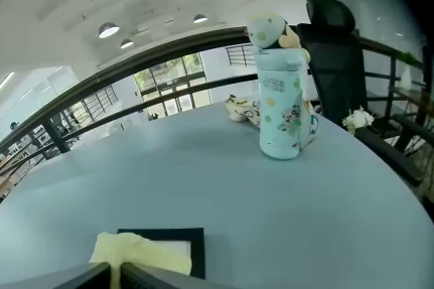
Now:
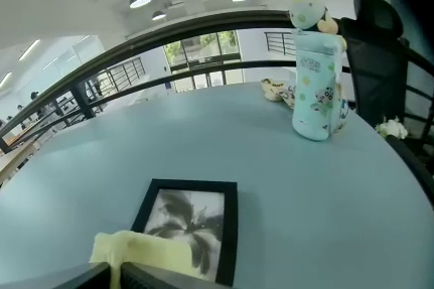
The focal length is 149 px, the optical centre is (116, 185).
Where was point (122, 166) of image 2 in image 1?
[95, 210]
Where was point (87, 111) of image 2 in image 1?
[61, 145]
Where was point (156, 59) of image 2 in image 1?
[127, 86]
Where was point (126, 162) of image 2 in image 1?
[99, 205]
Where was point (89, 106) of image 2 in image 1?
[63, 139]
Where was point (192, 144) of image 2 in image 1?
[163, 181]
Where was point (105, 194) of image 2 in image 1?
[79, 244]
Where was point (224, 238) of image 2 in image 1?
hidden
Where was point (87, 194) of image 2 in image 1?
[62, 243]
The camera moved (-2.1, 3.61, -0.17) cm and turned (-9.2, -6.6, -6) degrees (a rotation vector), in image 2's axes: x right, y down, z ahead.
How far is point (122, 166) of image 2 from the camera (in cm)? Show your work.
Match in image 1: (95, 210)
Lens distortion: small
With the camera's turn undone = (95, 210) rotated by (9.2, 6.6, 6) degrees = (111, 184)
Parallax in y = 184 - 166 = 18 px
Pixels from centre = 184 - 185 = -1 px
Depth = (focal length × move down - pixels from centre × move ahead) / parallax = (149 × 3.61 - (-1) × (-0.17)) / 18 = (537.89 - 0.17) / 18 = 537.72 / 18 = 29.9 cm
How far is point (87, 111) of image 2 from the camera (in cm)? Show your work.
Match in image 1: (61, 145)
Lens distortion: too large to triangulate
Depth by eye ≈ 93.5 cm
